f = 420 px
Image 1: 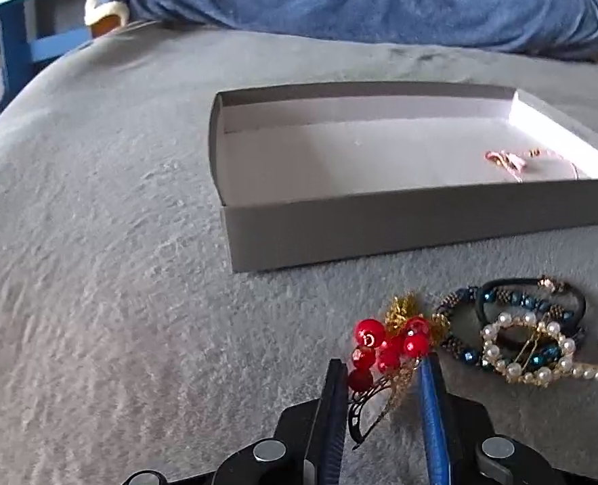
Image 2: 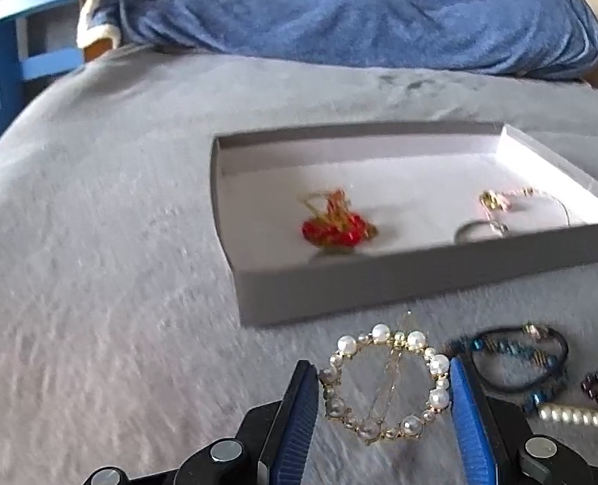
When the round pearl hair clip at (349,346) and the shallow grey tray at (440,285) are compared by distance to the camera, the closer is the round pearl hair clip.
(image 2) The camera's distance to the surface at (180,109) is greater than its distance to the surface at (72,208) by 21.9 cm.
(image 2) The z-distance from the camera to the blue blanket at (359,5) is 89.2 cm.
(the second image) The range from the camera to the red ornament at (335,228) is 26.5 cm.
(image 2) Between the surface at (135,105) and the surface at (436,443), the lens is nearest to the surface at (436,443).
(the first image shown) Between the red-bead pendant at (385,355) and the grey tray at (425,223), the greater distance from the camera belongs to the grey tray.
